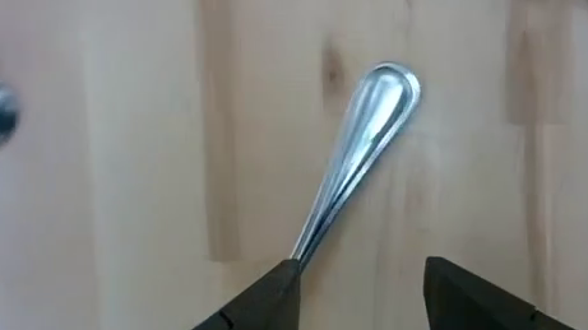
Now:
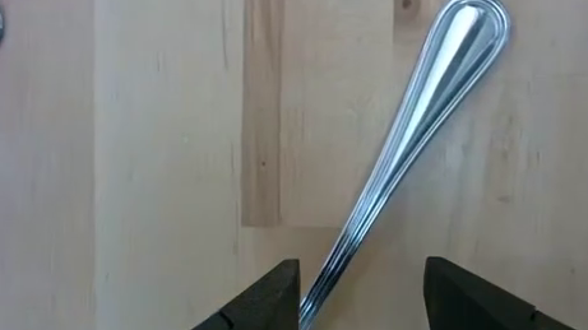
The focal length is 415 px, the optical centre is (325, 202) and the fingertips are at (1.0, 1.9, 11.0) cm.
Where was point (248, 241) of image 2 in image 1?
[215, 273]
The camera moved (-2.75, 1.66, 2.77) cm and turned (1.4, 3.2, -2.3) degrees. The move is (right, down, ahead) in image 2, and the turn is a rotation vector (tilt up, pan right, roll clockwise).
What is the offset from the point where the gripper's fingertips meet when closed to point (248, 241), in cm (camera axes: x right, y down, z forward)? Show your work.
Match in image 1: (215, 273)
Lens distortion: small
Corrected for the turn = (215, 273) rotated by (-1.4, -3.2, 2.3) degrees = (186, 280)
Shift in x = 186 - 248 = -62 px
Pixels from centre = 186 - 325 = -139 px
Depth = (focal length · move right - pixels from centre · move ahead) / shift = (415 · (-2.75) - (-139) · 2.77) / (-62) = (-1141.25 - (-385.03)) / (-62) = -756.22 / (-62) = 12.2 cm
Right of the camera = (x - centre x) · depth / focal length = (248 - 325) · 12.2 / 415 = -2.3 cm
Down from the camera = (y - centre y) · depth / focal length = (241 - 202) · 12.2 / 415 = 1.1 cm
Offset = (right, down, depth) - fingertips = (-2.3, 1.1, 12.2) - (1.0, 1.9, 11.0) = (-3.3, -0.8, 1.2) cm
Between the fingers? maybe
